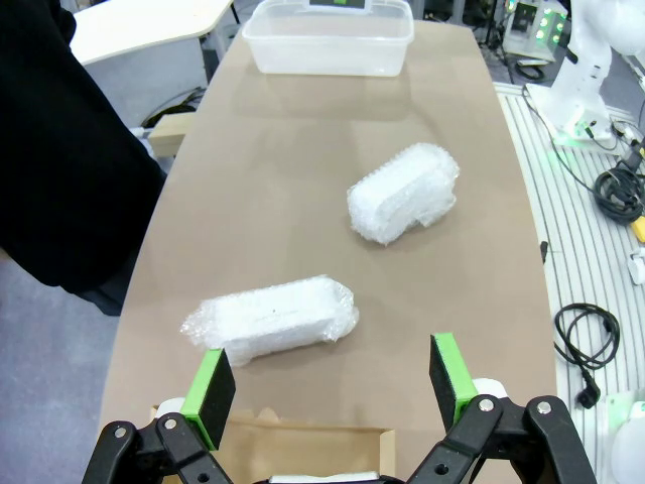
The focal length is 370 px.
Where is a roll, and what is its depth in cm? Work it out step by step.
Pixel: (272, 319)
Opposite edges: (193, 341), (353, 298)
Apparent span = √((353 − 193)² + (341 − 298)²) = 166 px
Physical span ≈ 17.4 cm
Depth = focal length × physical span / apparent span = 370 × 17.4 / 166 = 38.8 cm
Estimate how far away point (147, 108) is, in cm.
212.0
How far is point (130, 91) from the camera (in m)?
2.25
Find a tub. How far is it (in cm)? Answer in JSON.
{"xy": [328, 38], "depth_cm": 58.4}
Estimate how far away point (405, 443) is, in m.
0.37
